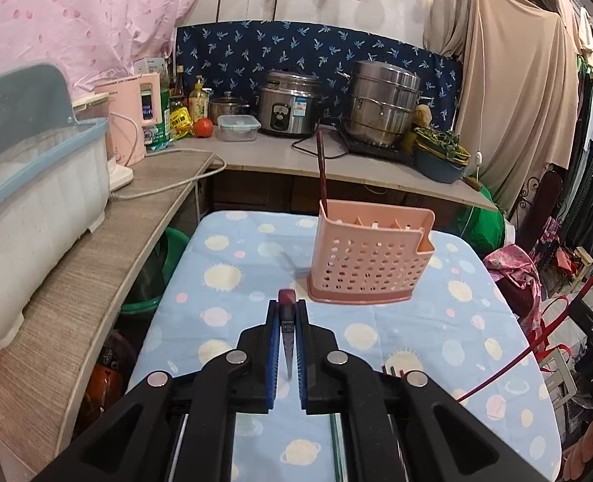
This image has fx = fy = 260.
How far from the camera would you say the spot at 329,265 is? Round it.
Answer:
Roughly 36 centimeters.
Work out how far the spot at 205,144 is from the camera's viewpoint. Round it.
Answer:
Roughly 82 centimeters.
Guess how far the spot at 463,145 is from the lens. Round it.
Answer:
Roughly 106 centimeters.
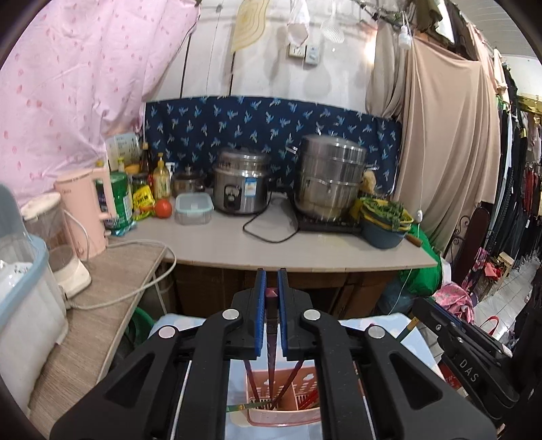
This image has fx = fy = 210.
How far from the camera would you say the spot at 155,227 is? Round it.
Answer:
Roughly 70 centimeters.
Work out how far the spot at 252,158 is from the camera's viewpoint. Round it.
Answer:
Roughly 79 centimeters.
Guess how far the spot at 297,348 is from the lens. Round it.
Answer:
Roughly 6 centimeters.
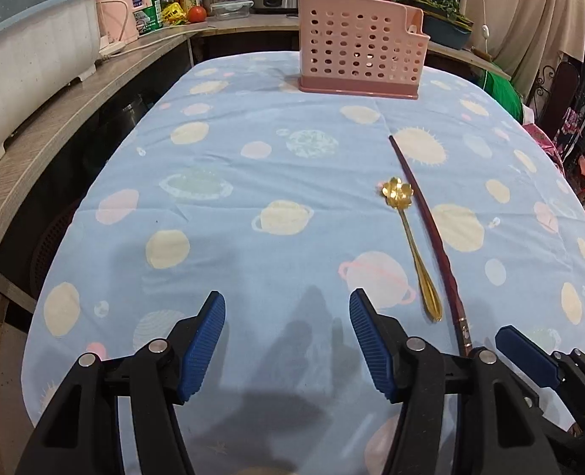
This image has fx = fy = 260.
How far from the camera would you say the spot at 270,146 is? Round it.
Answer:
Roughly 24 centimeters.
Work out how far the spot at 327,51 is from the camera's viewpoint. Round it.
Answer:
Roughly 28 centimeters.
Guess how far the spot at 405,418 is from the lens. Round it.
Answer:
Roughly 5 centimeters.
